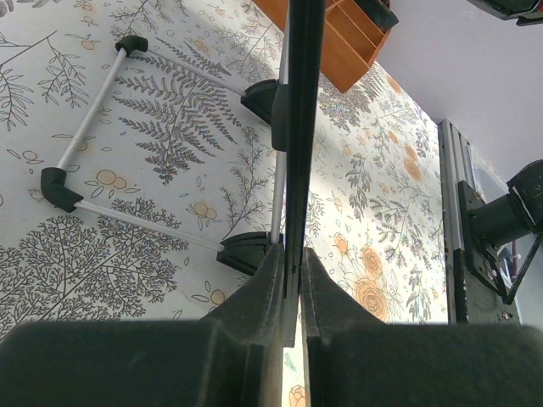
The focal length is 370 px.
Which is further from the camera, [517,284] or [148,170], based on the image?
[517,284]

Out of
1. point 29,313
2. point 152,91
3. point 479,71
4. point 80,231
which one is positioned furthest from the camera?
point 479,71

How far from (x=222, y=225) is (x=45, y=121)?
12.2cm

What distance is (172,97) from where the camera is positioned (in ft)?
0.969

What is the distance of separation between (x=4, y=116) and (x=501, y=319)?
516 millimetres

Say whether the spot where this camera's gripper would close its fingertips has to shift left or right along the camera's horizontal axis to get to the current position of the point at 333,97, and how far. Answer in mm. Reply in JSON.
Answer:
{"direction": "right", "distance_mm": 72}

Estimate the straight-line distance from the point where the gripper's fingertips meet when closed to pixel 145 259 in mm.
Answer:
106

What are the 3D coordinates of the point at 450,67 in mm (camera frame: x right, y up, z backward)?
(346, 262, -675)

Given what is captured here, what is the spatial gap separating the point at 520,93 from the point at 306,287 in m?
0.771

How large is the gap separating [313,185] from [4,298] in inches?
9.69

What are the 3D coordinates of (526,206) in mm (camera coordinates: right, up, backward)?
(329, -4, -442)

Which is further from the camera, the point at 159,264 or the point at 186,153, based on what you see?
the point at 186,153

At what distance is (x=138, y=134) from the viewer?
25.8cm

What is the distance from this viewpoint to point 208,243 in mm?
243

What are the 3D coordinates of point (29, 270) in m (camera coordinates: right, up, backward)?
(-0.113, -0.031, -0.179)

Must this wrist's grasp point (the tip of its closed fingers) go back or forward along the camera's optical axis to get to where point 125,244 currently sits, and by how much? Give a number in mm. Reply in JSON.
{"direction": "forward", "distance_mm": 63}

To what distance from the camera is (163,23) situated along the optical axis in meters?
0.336

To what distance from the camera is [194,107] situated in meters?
0.304

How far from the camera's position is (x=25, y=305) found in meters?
0.171

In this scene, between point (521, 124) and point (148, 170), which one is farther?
point (521, 124)

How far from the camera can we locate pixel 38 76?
23.5 centimetres

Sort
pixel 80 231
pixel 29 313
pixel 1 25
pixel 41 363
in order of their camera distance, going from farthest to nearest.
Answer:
1. pixel 1 25
2. pixel 80 231
3. pixel 29 313
4. pixel 41 363

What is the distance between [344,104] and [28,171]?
1.250ft

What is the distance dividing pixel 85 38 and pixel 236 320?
0.273m

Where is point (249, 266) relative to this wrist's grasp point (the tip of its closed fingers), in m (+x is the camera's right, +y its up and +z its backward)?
(-0.024, -0.021, -0.092)

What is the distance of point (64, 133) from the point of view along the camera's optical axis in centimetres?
22.6

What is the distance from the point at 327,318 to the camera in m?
0.076
